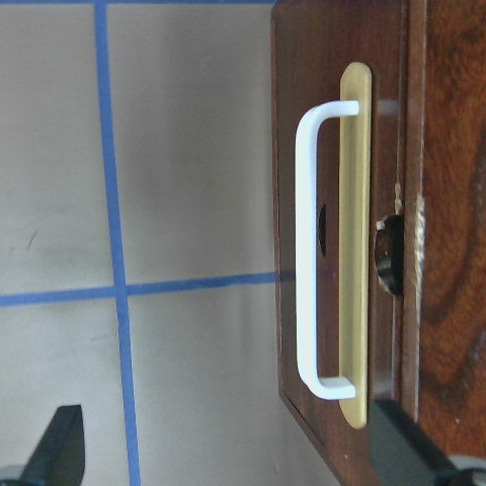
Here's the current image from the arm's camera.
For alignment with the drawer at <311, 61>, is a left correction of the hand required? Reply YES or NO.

NO.

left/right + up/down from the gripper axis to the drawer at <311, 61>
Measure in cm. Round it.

It's 7 cm right and 16 cm up in the gripper's frame.

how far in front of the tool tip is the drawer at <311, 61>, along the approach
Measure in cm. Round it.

Estimated 18 cm.

